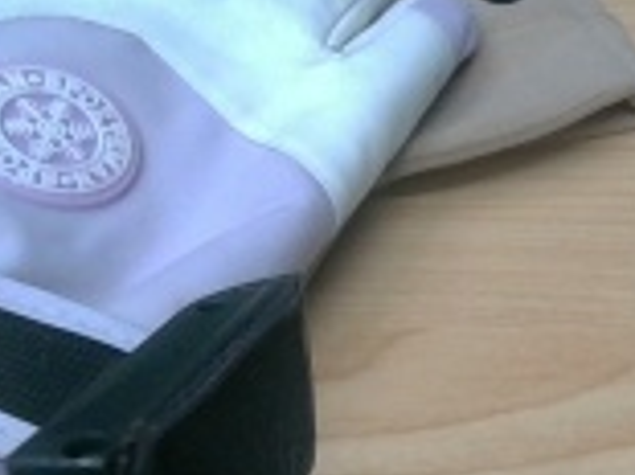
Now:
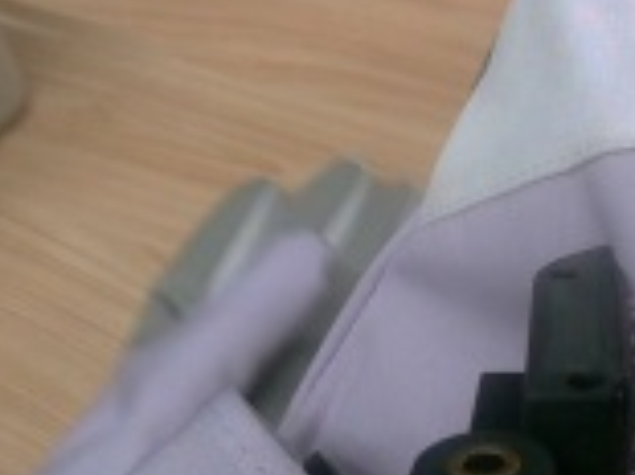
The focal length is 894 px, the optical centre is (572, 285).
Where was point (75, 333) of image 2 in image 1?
out of view
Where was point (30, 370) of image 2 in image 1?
out of view
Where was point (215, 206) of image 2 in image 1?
out of view
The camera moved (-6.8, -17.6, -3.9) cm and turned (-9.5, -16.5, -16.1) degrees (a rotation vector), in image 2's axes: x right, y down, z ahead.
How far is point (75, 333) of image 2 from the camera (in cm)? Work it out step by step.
In image 1: out of view, so can't triangulate
Depth by eye: about 32.8 cm
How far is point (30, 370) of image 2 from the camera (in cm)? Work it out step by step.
In image 1: out of view, so can't triangulate
Depth by eye: about 31.8 cm
